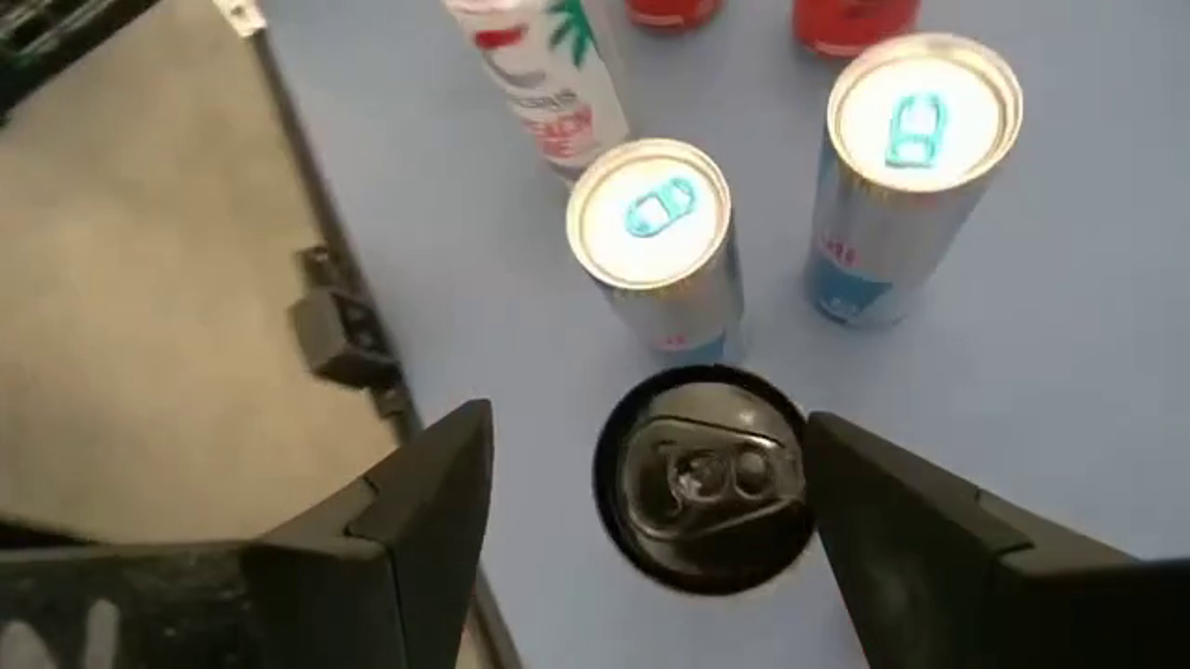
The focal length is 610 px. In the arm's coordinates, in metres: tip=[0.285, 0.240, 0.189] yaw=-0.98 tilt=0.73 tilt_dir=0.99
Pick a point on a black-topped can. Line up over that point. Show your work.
Black-topped can: pixel (707, 478)
Spot straight below the gripper: (693, 459)
Offset right in the picture ~ 0.003 m
Offset up in the picture ~ -0.004 m
Picture right, in the arm's axes = (cos(yaw), sin(yaw)) = (cos(-0.98), sin(-0.98)) = (0.557, -0.830)
Picture up, in the arm's axes = (-sin(yaw), cos(yaw)) = (0.830, 0.557)
Move = offset right * picture right + offset up * picture up = 0.003 * (0.557, -0.830) + (-0.004) * (0.830, 0.557) = (-0.002, -0.005) m
Target = tip + move = (0.285, 0.240) + (-0.002, -0.005) = (0.283, 0.235) m
Distance to move = sqrt((-0.002)**2 + (-0.005)**2) = 0.005 m
Lined up before moving (within 0.02 m)? 0.005 < 0.02, so yes
